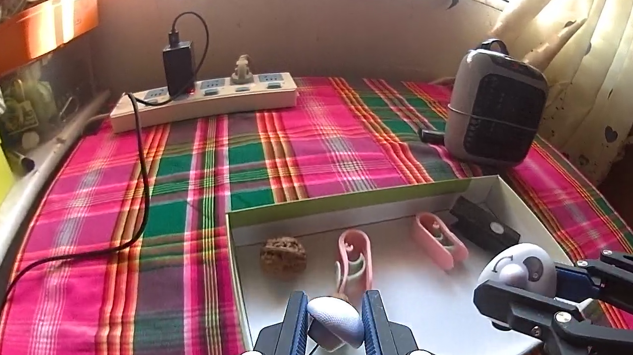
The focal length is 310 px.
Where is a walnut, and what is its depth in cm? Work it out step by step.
Pixel: (282, 255)
Edge pixels: (259, 258), (306, 258)
Apparent span = 306 − 259 = 47 px
Real span ≈ 2.9 cm
Distance = focal length × real span ÷ apparent span = 310 × 2.9 ÷ 47 = 19.1 cm
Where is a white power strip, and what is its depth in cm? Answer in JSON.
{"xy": [213, 97], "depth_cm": 33.7}
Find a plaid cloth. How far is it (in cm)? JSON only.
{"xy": [86, 331], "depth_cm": 14.7}
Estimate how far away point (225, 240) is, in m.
0.215
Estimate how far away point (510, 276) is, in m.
0.126
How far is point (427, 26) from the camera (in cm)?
48.5
